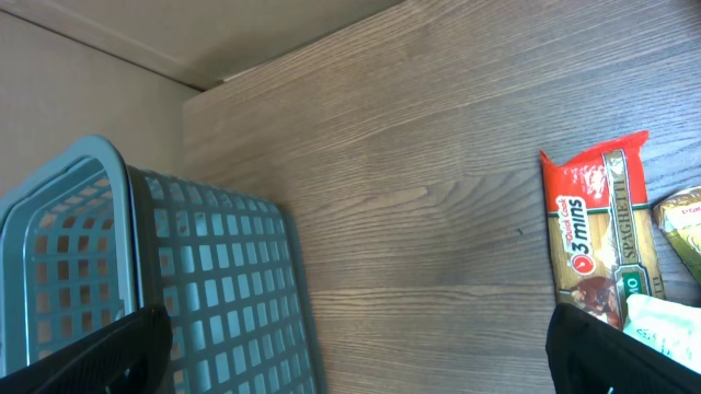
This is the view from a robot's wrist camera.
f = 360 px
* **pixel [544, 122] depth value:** 386 millimetres
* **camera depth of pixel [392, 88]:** 482 millimetres
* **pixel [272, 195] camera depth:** 582 millimetres
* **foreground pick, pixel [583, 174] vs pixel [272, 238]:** Pixel [583, 174]
